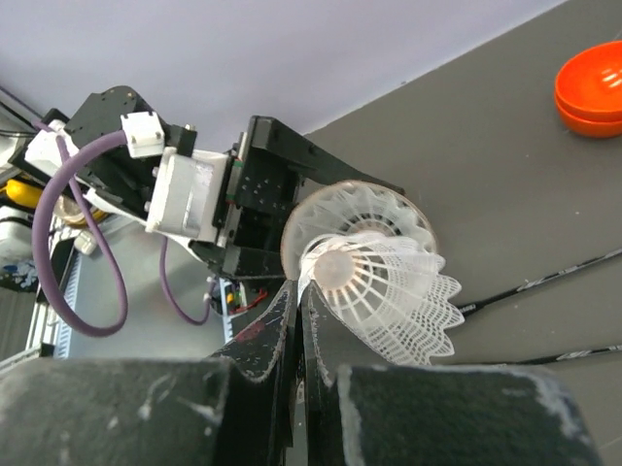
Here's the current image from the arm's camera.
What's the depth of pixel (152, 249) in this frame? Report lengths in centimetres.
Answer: 74 centimetres
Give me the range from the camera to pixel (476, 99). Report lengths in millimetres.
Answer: 598 millimetres
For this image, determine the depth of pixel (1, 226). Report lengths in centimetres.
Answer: 172 centimetres
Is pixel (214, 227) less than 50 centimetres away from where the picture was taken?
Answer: Yes
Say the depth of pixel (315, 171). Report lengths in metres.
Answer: 0.28 metres
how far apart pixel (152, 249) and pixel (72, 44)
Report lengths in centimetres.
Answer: 36 centimetres
